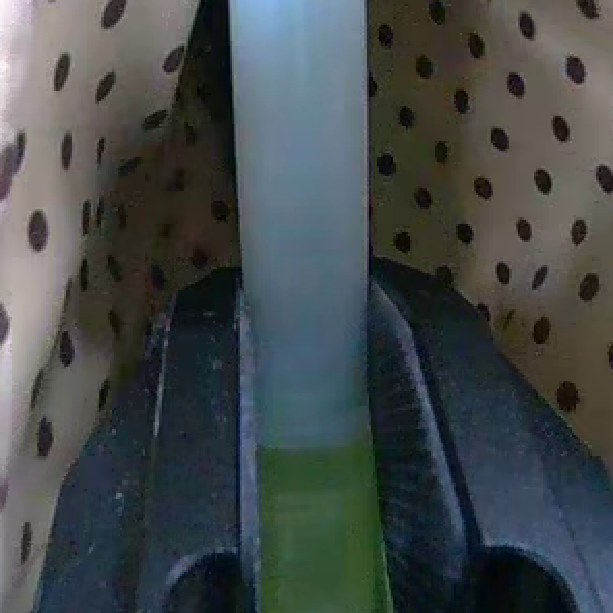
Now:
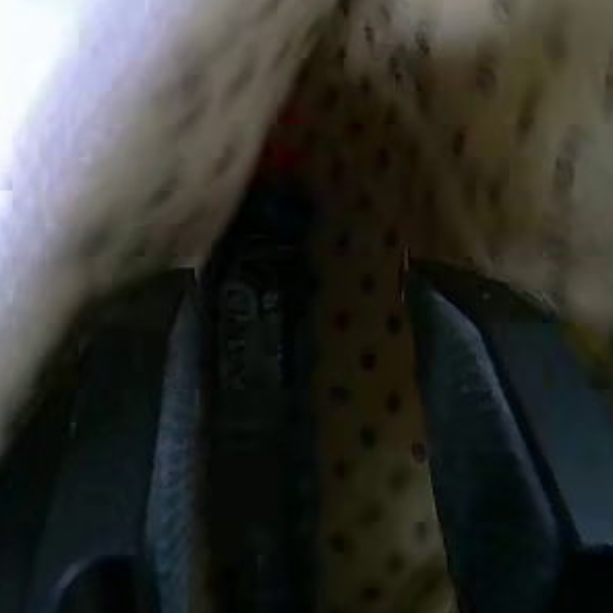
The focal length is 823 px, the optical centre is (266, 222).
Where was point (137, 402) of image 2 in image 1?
on the gripper
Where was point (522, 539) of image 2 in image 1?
on the gripper
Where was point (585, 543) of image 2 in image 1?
on the gripper
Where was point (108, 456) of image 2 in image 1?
on the gripper
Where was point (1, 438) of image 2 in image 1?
on the gripper
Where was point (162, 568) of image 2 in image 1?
on the gripper
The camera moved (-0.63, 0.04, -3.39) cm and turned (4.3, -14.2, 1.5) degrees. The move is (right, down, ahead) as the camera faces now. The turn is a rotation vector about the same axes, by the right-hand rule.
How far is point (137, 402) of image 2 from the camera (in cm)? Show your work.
Same point in image 1: it moves with the camera, so can't triangulate
Depth ≈ 6.7 cm
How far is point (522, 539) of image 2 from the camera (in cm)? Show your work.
Same point in image 1: it moves with the camera, so can't triangulate
Depth ≈ 6.3 cm
